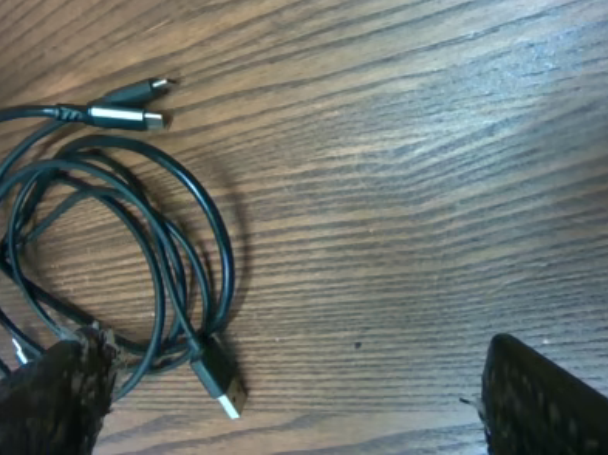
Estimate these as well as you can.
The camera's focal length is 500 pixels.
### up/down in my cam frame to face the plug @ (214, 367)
Down

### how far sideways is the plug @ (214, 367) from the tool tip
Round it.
Left 0.04 m

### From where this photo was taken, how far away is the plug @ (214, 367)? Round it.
0.20 m

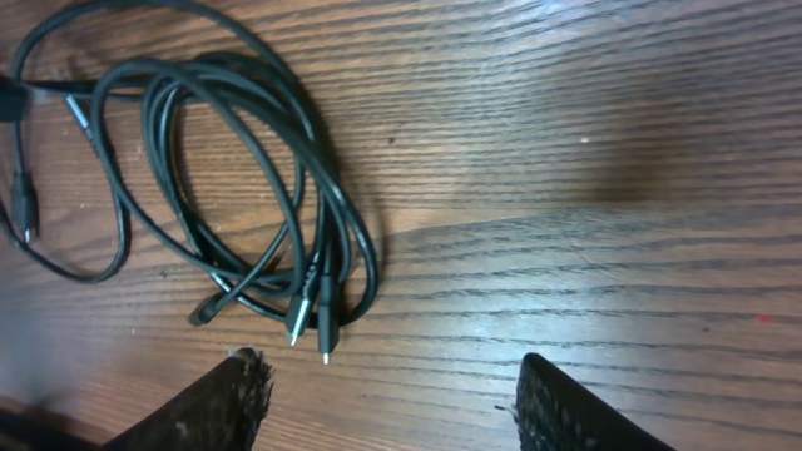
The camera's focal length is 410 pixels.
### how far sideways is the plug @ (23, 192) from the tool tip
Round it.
Left 0.22 m

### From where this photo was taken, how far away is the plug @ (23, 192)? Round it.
0.24 m

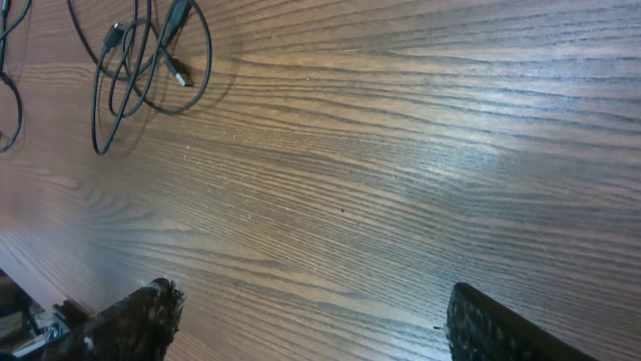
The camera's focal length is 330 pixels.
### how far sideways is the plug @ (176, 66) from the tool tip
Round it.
Left 0.13 m

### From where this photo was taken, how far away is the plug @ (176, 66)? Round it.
0.30 m

